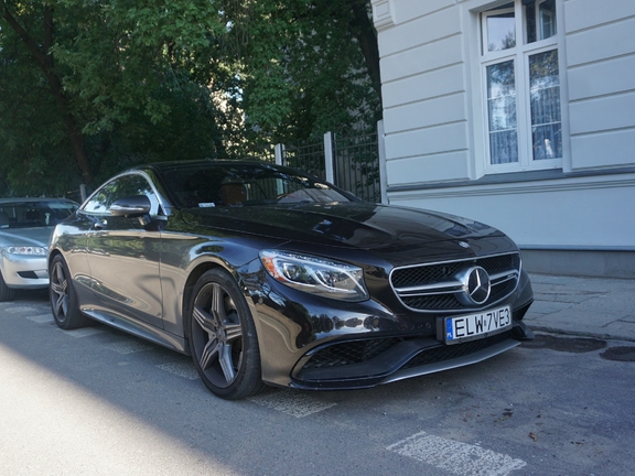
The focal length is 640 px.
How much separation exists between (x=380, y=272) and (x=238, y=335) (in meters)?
0.96

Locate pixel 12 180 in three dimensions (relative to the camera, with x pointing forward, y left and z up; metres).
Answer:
(16.99, 8.06, 1.53)

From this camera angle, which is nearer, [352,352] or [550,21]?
[352,352]

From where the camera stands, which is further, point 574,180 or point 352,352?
point 574,180

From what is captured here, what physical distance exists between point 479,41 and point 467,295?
6.20m

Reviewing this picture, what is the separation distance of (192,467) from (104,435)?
76 centimetres

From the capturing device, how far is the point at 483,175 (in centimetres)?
893

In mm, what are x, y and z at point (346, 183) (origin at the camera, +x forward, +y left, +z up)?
(11356, -513, 960)

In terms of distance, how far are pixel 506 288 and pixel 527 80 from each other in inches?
207

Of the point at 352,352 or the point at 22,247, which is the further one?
the point at 22,247

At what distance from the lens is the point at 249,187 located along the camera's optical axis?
5070 mm

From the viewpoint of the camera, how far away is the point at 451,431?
3287 millimetres

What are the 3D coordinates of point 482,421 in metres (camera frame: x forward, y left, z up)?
(3.39, -0.86, -0.96)

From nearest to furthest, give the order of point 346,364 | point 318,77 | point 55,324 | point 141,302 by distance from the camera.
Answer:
point 346,364
point 141,302
point 55,324
point 318,77

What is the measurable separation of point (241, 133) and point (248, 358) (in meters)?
18.1

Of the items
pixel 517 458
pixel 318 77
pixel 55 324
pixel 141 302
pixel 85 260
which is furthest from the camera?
pixel 318 77

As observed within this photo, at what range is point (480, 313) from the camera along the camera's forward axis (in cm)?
367

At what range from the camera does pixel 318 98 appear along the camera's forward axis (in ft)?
47.3

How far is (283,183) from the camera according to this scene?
5.40 meters

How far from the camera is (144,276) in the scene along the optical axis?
15.5 feet

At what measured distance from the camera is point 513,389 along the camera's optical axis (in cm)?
386

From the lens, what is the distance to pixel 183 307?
4.27 metres

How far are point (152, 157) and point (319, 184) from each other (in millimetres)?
13965
